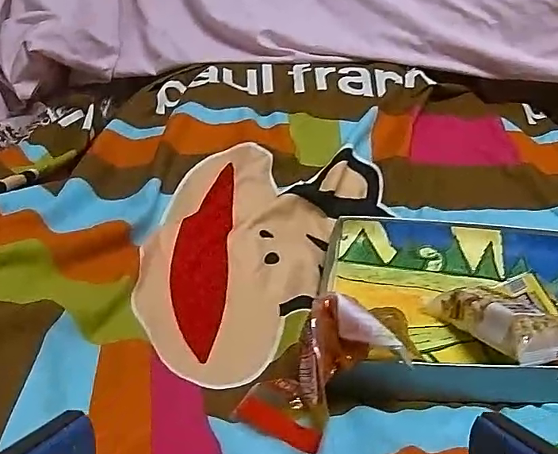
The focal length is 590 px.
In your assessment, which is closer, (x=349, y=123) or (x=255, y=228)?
(x=255, y=228)

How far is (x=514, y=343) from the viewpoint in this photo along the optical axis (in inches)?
14.71

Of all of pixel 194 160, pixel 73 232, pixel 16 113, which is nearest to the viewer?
pixel 73 232

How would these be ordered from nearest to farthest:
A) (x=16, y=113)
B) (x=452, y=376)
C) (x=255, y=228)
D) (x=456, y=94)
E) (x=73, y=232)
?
(x=452, y=376)
(x=73, y=232)
(x=255, y=228)
(x=456, y=94)
(x=16, y=113)

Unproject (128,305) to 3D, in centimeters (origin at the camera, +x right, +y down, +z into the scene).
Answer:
(-11.9, 6.1, 45.1)

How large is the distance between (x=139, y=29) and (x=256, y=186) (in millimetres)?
473

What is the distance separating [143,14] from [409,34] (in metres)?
0.432

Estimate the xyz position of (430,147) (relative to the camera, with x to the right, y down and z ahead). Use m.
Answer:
(0.186, -0.099, 0.702)

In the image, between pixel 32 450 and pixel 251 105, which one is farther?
pixel 251 105

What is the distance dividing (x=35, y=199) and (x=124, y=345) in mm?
216

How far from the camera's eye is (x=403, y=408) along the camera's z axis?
0.378 m

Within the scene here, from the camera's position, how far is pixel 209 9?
874mm

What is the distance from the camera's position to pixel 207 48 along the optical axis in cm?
87.1

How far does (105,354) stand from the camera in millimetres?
387

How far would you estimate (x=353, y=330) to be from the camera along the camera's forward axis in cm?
34.1

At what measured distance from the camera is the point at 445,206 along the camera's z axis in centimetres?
65.3

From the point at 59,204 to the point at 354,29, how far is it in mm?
513

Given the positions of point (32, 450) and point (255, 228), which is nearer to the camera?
point (32, 450)

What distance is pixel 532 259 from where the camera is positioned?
57.5 centimetres

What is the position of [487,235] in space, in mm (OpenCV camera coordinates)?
(220, 7, 597)

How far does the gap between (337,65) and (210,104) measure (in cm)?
19.5

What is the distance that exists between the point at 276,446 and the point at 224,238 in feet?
0.830

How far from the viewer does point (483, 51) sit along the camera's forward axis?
0.782 meters
